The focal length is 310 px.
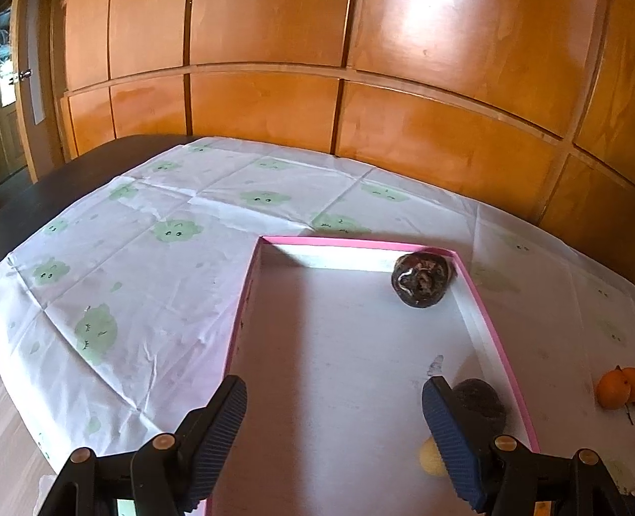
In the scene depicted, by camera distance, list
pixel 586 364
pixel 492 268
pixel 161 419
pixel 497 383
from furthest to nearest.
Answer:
1. pixel 492 268
2. pixel 586 364
3. pixel 497 383
4. pixel 161 419

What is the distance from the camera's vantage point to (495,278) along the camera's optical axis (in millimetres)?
302

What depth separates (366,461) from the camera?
150mm

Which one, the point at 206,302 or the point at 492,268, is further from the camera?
the point at 492,268

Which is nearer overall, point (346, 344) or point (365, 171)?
point (346, 344)

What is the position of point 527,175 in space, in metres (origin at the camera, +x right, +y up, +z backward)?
(0.341, 0.147, -0.412)

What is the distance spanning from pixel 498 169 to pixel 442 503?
0.480 meters

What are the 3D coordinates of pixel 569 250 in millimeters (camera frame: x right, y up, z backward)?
(416, 28, -389)

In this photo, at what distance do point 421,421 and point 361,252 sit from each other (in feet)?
0.502

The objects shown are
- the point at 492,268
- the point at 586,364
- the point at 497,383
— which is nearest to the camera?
the point at 497,383

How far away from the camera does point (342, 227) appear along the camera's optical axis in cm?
34.0

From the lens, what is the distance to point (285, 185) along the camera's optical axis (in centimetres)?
42.0

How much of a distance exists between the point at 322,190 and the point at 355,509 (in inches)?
14.36

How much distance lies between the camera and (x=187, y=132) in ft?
2.197

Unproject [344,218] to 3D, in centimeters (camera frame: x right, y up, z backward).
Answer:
(3.1, 4.6, -35.8)

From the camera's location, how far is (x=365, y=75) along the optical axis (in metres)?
0.453

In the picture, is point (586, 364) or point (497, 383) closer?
point (497, 383)

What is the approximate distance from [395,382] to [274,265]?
0.148 m

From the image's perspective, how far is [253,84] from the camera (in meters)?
0.539

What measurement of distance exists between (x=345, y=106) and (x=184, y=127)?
0.411m

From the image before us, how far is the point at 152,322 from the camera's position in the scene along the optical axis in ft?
0.731

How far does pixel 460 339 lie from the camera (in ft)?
0.746

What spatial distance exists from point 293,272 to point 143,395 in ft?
0.535
